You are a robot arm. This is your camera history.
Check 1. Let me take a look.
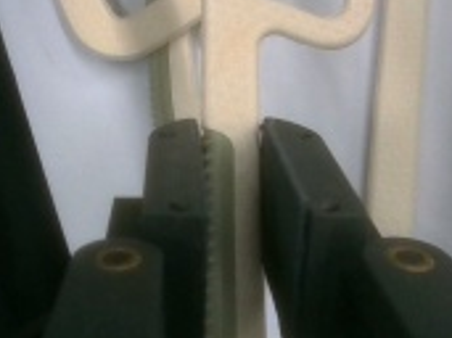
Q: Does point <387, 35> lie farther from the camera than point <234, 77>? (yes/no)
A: Yes.
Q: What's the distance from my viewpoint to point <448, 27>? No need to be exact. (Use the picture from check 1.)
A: 17 centimetres.
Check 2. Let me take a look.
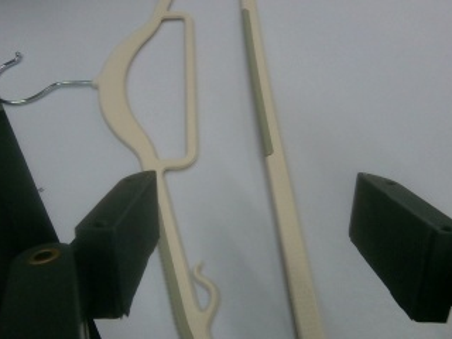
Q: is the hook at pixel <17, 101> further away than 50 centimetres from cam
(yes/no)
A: No.
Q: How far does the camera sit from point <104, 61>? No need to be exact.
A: 24 centimetres.
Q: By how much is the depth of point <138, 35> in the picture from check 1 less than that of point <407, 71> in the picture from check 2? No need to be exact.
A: 8 centimetres.
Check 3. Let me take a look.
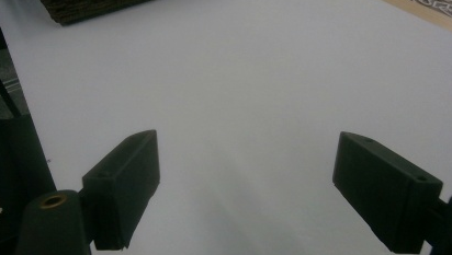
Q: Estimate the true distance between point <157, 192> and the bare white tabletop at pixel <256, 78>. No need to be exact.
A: 16 centimetres.
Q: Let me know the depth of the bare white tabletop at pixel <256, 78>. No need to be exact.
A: 27 centimetres.
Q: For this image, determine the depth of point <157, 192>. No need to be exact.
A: 19 centimetres.
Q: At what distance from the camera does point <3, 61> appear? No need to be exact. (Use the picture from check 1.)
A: 16 centimetres.
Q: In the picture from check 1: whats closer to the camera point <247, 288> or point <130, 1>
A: Point <247, 288>.
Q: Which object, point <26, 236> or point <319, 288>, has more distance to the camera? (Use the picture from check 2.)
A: Point <26, 236>.
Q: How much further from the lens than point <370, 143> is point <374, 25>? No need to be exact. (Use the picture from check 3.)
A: 25 centimetres.
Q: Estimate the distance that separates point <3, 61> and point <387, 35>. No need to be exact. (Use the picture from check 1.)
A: 11 centimetres.
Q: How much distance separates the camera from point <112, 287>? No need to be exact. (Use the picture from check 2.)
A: 7 centimetres.
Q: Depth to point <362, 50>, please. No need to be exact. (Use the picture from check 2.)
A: 25 centimetres.
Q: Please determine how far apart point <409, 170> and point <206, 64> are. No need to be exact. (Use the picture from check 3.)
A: 24 centimetres.
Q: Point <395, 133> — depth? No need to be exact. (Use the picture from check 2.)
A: 21 centimetres.
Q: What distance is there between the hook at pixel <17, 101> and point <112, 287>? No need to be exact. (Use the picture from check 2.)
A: 21 centimetres.
